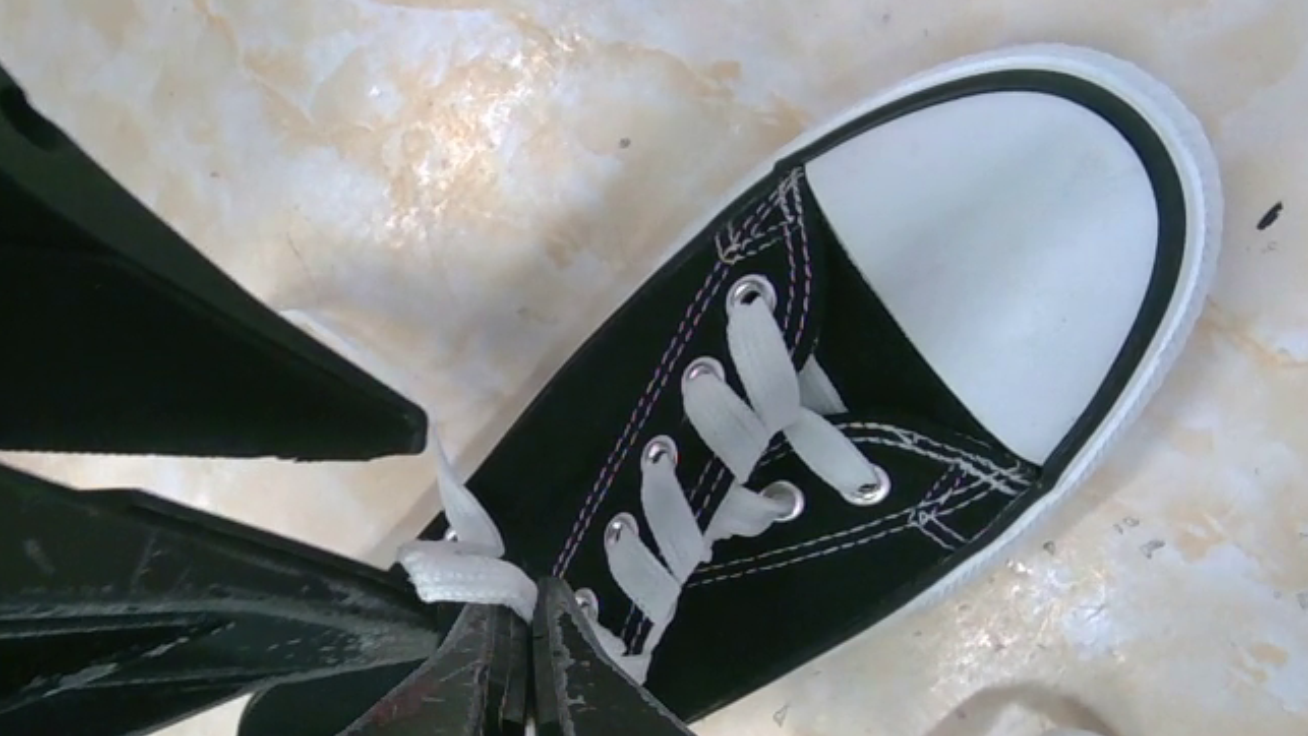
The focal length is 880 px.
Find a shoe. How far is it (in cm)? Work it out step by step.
Position in the image: (883, 360)
Endpoints: (696, 234), (990, 555)
Apparent span = sqrt((990 - 696)^2 + (555 - 234)^2) = 435 px
Real span: about 8.4 cm
Distance = focal length * real span / apparent span = 880 * 8.4 / 435 = 17.0 cm
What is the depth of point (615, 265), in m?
0.208
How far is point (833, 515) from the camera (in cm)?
17.2
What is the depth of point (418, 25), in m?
0.213
